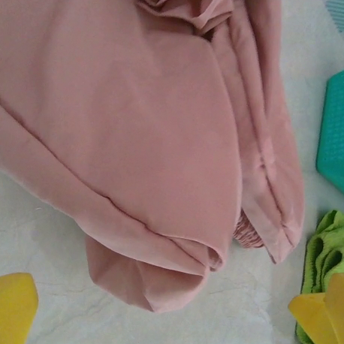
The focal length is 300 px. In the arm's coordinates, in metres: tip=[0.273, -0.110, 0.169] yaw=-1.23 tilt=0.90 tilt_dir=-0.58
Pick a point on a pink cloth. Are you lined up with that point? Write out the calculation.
Pink cloth: pixel (116, 131)
Spot straight below the gripper: (23, 237)
Offset right in the image ≈ 0.041 m
Offset up in the image ≈ 0.070 m
Image right, in the arm's axes = (cos(yaw), sin(yaw)) = (cos(-1.23), sin(-1.23)) = (0.334, -0.942)
Image up, in the arm's axes = (-sin(yaw), cos(yaw)) = (0.942, 0.334)
Move = offset right × image right + offset up × image up = 0.041 × (0.334, -0.942) + 0.070 × (0.942, 0.334) = (0.080, -0.015) m
Target = tip + move = (0.273, -0.110) + (0.080, -0.015) = (0.353, -0.125) m
Length of the move = √(0.080² + (-0.015)²) = 0.081 m
Lined up (within 0.02 m)? 0.081 ≥ 0.02, so no
